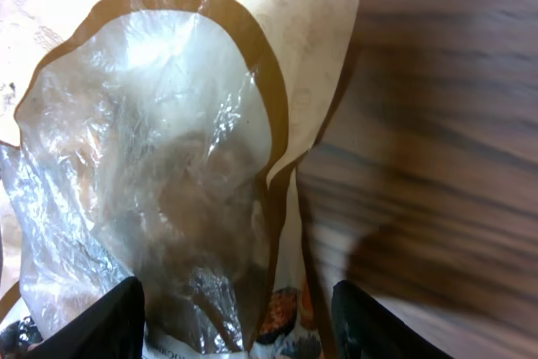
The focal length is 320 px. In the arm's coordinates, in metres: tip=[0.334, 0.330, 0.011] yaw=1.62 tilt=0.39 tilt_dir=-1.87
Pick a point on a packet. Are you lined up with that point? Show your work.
Packet: at (169, 104)
Where the gripper would land: (247, 296)
Offset right in the picture: about -0.021 m
Offset up in the picture: about 0.054 m
Picture right, in the arm's axes = (cos(yaw), sin(yaw)) = (cos(1.62), sin(1.62)) = (-0.049, 0.999)
Picture up, in the arm's axes = (-sin(yaw), cos(yaw)) = (-0.999, -0.049)
Move = offset right * picture right + offset up * picture up = -0.021 * (-0.049, 0.999) + 0.054 * (-0.999, -0.049) = (-0.053, -0.024) m
Target = tip + move = (0.334, 0.330) + (-0.053, -0.024) = (0.281, 0.306) m
Length of the move = sqrt((-0.053)^2 + (-0.024)^2) = 0.058 m
Lined up (within 0.02 m)? 0.058 >= 0.02, so no
